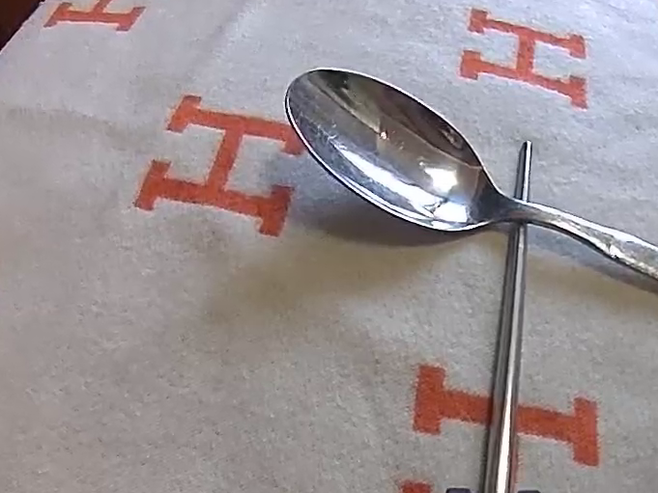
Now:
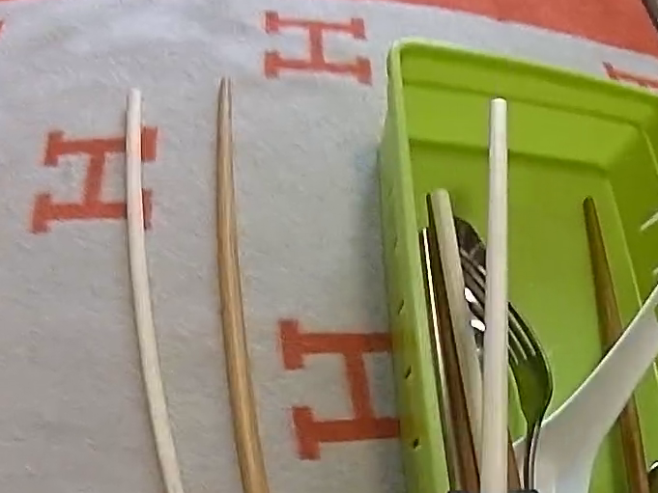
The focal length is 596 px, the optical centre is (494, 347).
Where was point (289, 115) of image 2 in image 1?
out of view
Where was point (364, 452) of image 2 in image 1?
out of view
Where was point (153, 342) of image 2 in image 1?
out of view
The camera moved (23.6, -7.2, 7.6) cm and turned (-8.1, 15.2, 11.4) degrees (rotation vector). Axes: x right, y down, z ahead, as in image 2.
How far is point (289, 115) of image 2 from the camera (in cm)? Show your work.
Match in image 1: out of view, so can't triangulate
Depth by eye ≈ 20.4 cm
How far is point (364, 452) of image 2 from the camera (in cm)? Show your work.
Match in image 1: out of view, so can't triangulate
Depth by eye ≈ 17.6 cm
